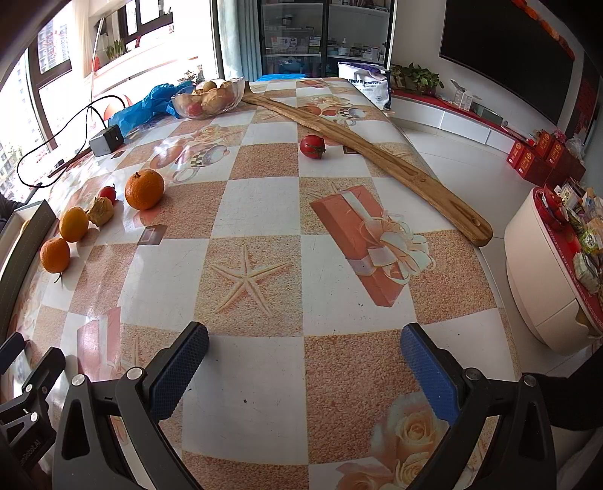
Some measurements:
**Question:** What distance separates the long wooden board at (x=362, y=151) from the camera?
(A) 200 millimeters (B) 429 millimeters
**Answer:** (A) 200 millimeters

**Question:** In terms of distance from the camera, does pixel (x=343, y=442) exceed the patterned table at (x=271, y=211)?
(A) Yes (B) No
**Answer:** (B) No

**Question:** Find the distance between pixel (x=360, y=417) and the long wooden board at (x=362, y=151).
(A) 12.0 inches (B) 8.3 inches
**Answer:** (B) 8.3 inches

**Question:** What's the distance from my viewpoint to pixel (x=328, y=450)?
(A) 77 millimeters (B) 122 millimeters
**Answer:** (A) 77 millimeters

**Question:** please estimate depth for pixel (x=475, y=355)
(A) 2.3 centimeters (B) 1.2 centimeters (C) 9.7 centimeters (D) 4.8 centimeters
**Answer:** (C) 9.7 centimeters

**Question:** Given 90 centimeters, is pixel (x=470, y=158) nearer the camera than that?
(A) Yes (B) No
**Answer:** (B) No

